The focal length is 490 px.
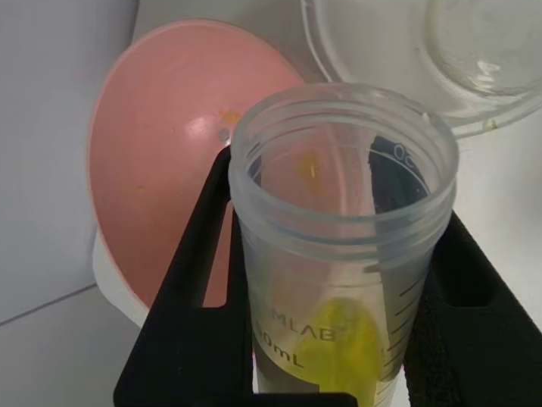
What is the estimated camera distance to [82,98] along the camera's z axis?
315 millimetres

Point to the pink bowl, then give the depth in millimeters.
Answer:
(166, 155), 277 millimeters

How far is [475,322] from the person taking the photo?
75 mm

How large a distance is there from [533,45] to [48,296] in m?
0.361

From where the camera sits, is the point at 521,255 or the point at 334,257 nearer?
the point at 334,257

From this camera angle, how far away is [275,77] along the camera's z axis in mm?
232

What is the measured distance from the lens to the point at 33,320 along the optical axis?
38.0 cm

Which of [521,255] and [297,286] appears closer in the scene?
[297,286]

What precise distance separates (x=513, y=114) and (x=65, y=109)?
10.17 inches

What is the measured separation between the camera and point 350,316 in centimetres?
8.5

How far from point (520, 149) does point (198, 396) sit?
0.656ft

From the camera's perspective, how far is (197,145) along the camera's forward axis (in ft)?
0.921

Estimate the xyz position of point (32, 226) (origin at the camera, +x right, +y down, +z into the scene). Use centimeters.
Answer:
(-16.2, 1.6, 33.5)

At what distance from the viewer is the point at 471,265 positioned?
0.286 ft

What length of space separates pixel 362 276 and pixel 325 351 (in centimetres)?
1.8

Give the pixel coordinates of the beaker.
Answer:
(476, 11)

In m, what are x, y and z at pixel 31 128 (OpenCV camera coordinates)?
(-0.146, -0.046, 0.296)

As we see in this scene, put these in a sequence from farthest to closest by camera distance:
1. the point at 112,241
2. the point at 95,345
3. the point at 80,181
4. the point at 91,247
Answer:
the point at 95,345
the point at 91,247
the point at 80,181
the point at 112,241

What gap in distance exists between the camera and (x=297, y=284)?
0.084 m
